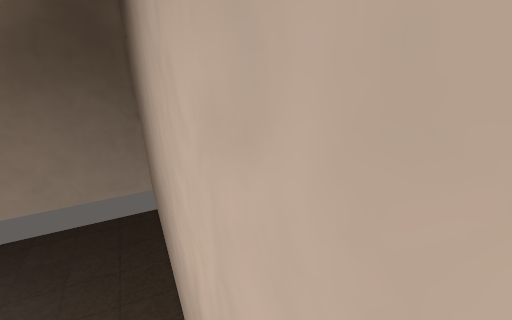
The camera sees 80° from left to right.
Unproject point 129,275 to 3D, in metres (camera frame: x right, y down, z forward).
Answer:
(-1.529, 1.396, 3.723)

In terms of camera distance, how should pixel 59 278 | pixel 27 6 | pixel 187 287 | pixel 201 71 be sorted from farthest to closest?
pixel 27 6 → pixel 59 278 → pixel 187 287 → pixel 201 71

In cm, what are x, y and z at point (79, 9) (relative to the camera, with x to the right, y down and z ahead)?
(-276.9, -236.1, 483.2)

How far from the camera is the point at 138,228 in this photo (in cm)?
474.4

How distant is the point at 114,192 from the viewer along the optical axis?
5.836m

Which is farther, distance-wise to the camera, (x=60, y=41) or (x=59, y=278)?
(x=60, y=41)

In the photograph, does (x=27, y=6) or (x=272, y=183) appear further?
(x=27, y=6)

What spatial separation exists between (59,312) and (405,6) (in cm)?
410.9

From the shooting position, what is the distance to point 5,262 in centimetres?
411.4

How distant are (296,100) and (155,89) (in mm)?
1346

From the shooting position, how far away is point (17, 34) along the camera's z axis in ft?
15.182

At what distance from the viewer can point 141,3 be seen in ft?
4.417

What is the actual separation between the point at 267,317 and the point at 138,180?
234.76 inches

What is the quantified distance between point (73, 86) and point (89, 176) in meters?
1.592

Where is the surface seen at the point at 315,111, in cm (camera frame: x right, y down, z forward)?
(4.5, -3.6, 23.2)

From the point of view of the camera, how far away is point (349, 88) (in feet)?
0.629

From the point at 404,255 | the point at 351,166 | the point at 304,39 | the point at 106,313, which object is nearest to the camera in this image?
the point at 404,255

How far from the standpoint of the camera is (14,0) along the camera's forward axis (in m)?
4.505

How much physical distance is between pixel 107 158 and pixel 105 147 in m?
0.209

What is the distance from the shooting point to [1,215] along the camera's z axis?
5223 millimetres

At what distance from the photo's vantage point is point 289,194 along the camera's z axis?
0.300 m

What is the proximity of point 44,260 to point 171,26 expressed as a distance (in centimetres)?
457.1

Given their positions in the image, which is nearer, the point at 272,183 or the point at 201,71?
the point at 272,183
